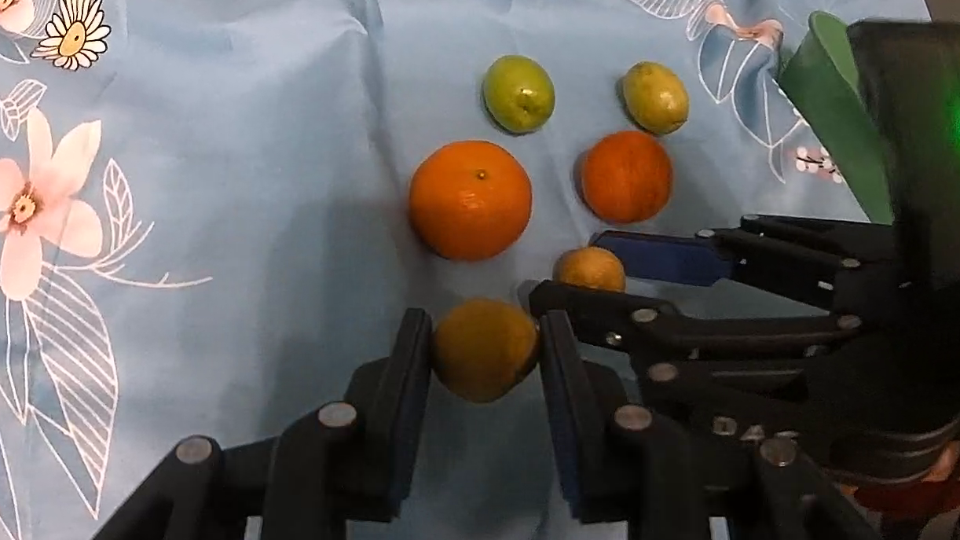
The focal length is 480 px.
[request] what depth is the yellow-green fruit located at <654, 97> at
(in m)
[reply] 0.249 m
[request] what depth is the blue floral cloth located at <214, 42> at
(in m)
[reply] 0.194 m
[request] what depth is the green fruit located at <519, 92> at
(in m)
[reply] 0.217 m
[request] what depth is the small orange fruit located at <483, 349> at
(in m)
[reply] 0.107 m
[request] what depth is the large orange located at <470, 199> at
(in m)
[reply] 0.163 m
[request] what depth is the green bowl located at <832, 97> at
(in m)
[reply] 0.250 m
